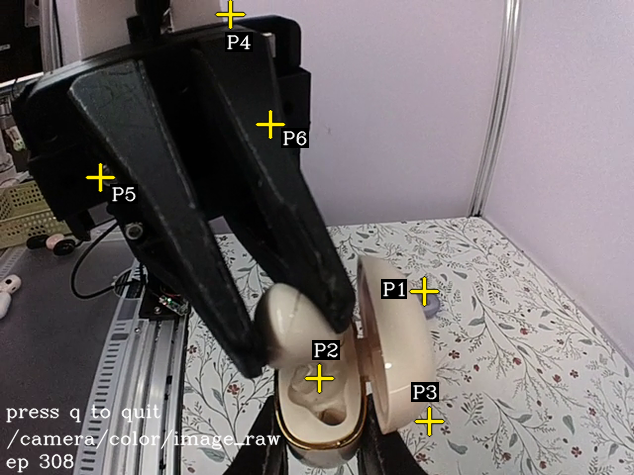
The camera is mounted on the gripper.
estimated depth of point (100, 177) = 4 inches
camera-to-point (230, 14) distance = 21 inches
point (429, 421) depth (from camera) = 14 inches
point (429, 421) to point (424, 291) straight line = 9 inches
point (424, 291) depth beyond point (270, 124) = 18 inches
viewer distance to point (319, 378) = 3 inches
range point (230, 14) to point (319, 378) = 27 inches
